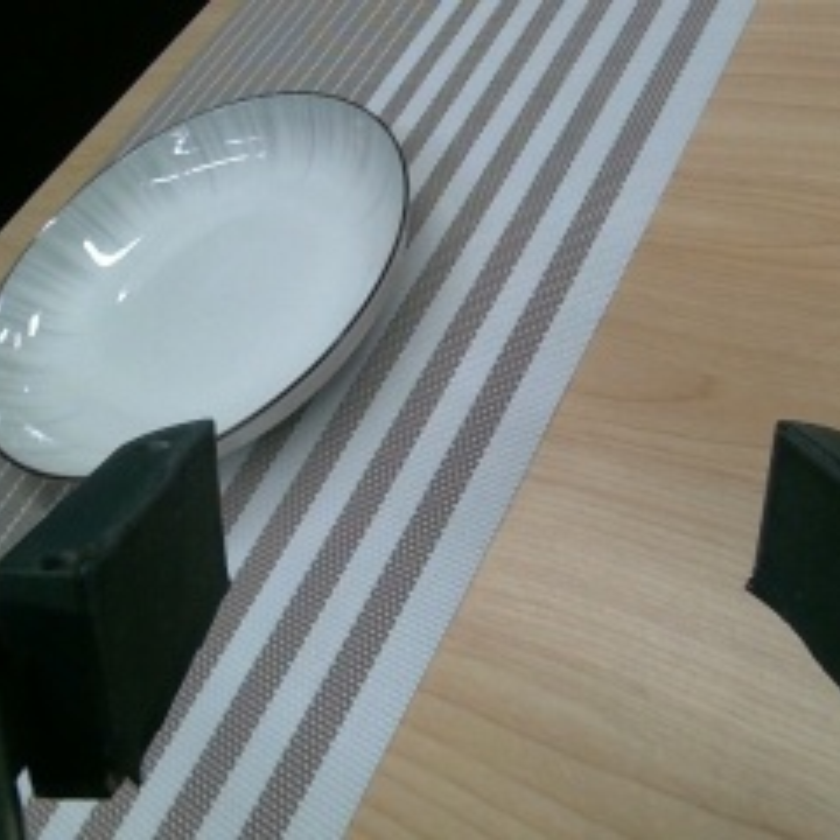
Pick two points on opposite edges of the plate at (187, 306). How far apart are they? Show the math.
True span ≈ 17.3 cm
Opposite edges: (25, 464), (372, 117)
Apparent span = √((372 - 25)² + (464 - 117)²) = 491 px
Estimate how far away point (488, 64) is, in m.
0.33
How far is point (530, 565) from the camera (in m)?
0.20
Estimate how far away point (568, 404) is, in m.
0.22
